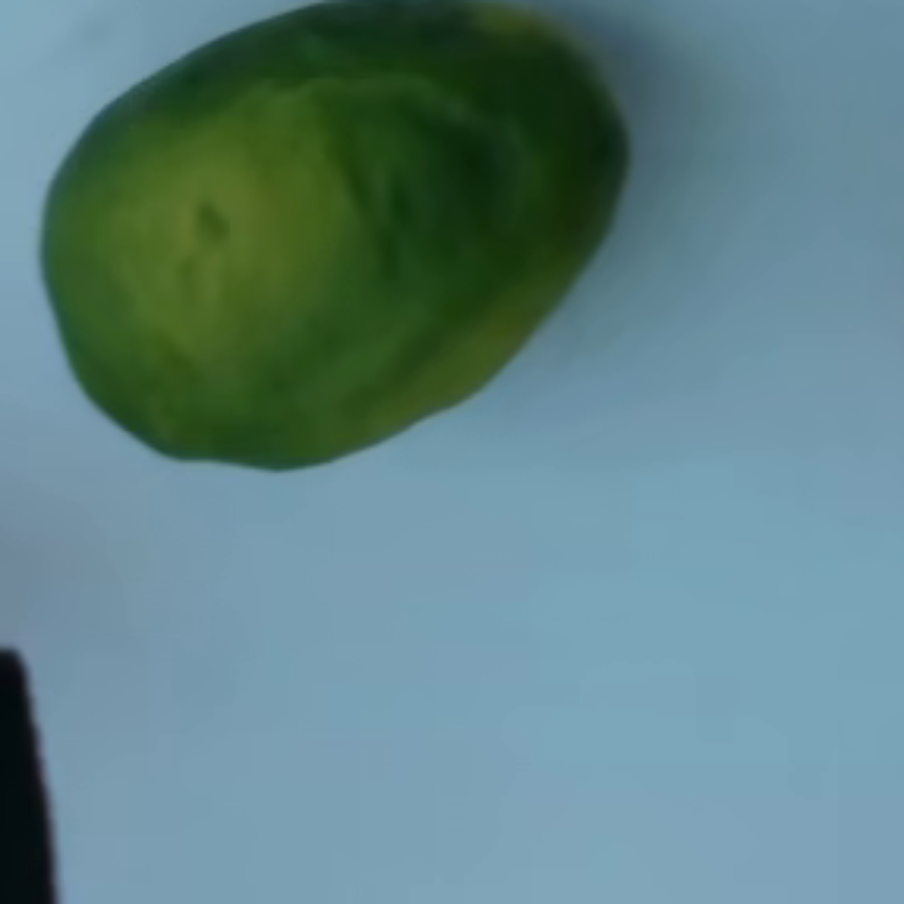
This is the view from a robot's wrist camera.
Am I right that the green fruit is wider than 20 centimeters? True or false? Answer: false
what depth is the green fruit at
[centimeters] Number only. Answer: 24.7
